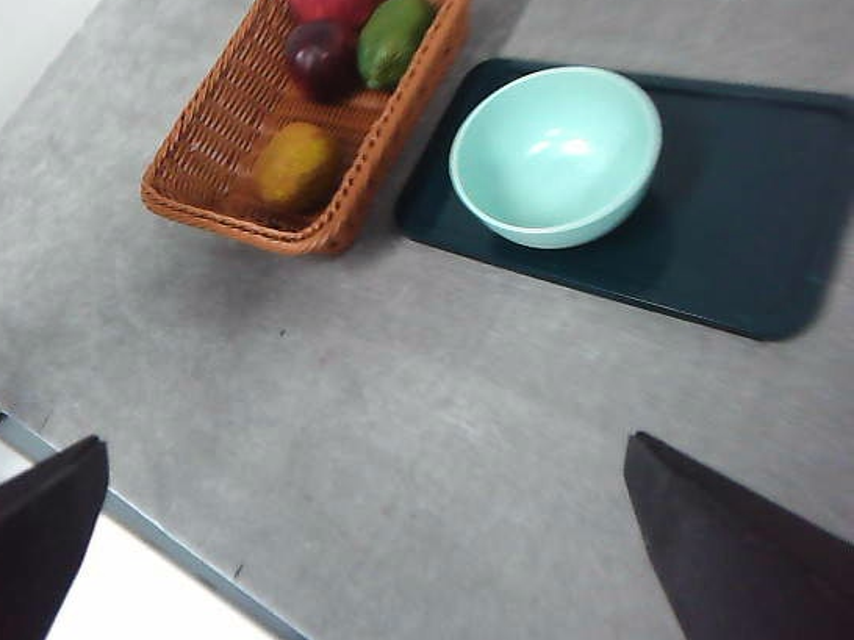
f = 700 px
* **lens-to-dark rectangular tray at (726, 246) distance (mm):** 408
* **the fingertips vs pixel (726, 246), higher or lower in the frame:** lower
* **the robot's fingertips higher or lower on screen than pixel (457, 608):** higher
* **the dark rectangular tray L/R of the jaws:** right
